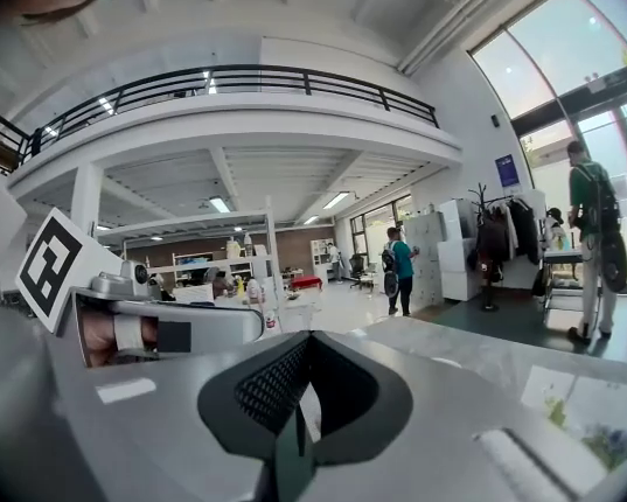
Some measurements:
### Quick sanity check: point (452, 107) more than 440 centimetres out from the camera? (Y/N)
N.

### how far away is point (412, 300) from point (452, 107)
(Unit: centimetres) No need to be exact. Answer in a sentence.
The straight-line distance between point (452, 107) and point (412, 300) is 394 centimetres.

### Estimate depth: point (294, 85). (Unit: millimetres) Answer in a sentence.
Looking through the camera, point (294, 85) is about 1803 millimetres away.

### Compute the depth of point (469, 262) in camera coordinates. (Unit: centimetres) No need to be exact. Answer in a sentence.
Relative to the camera, point (469, 262) sits at a depth of 226 centimetres.

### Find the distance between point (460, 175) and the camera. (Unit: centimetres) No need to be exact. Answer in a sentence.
Point (460, 175) has a depth from the camera of 247 centimetres.

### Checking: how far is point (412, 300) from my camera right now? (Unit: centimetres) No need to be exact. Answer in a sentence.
In this image, the depth of point (412, 300) is roughly 348 centimetres.

